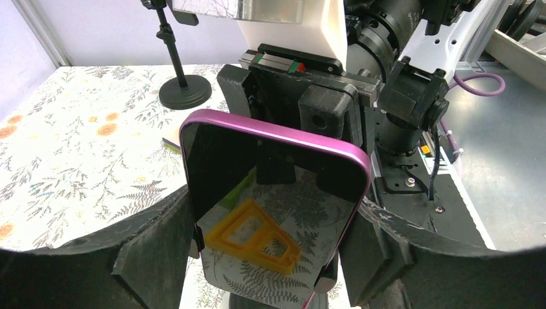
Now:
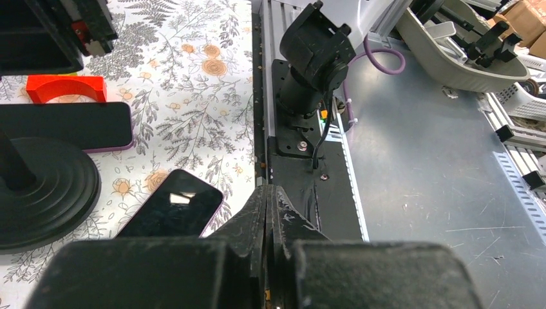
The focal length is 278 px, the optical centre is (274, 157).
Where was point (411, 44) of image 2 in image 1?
[508, 62]
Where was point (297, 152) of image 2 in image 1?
[406, 189]
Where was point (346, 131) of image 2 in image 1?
[453, 162]
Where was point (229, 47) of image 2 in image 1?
hidden
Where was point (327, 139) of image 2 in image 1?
[434, 172]
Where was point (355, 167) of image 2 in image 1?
[472, 197]
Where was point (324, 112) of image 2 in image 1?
[425, 147]
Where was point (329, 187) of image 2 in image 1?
[447, 219]
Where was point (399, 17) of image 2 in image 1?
[487, 41]
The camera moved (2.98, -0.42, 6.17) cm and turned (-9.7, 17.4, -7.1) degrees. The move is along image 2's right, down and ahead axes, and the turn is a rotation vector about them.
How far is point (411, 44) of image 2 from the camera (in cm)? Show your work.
Match in image 1: (508, 62)
Lens distortion: small
Without the rotation = (508, 62) rotated by (9.7, -17.4, 7.1) degrees = (410, 51)
Parallax in y = 51 - 44 = 7 px, too small to triangulate
Depth by eye ≈ 64.1 cm
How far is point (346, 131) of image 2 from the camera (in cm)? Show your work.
Match in image 1: (453, 162)
Lens distortion: small
Without the rotation = (453, 162) rotated by (9.7, -17.4, 7.1) degrees = (352, 131)
Parallax in x = 352 - 346 = 6 px, too small to triangulate
Depth by eye ≈ 45.5 cm
